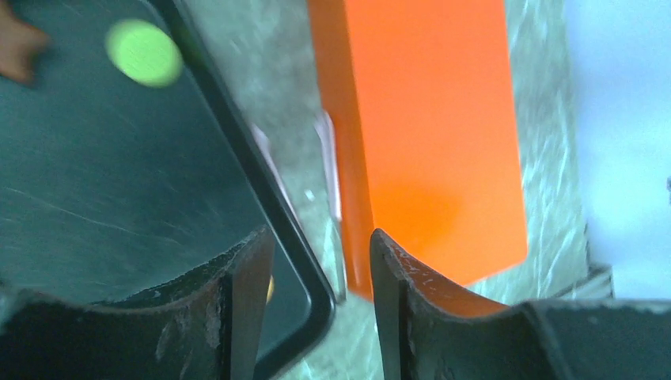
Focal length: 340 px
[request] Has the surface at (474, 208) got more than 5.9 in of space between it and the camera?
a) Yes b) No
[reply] a
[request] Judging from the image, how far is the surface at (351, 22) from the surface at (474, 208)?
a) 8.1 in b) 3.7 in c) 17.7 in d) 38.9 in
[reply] a
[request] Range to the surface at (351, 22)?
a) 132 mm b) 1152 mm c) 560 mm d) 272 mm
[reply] d
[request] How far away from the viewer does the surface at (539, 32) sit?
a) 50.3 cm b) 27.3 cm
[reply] a
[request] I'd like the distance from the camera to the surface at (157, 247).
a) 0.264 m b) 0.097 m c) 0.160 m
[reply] a
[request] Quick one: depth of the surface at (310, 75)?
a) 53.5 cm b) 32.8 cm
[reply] b
